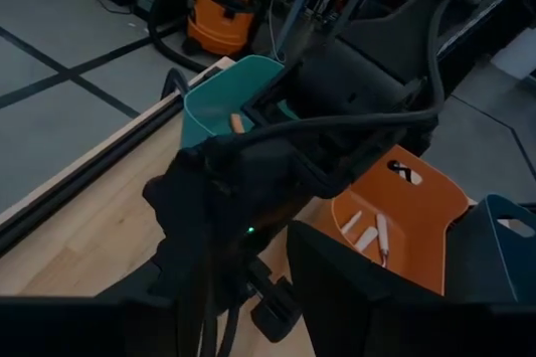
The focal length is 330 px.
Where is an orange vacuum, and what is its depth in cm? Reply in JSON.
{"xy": [220, 16], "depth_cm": 235.9}
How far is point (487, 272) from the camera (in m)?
0.428
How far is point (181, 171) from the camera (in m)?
0.182
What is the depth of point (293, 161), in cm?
18.5
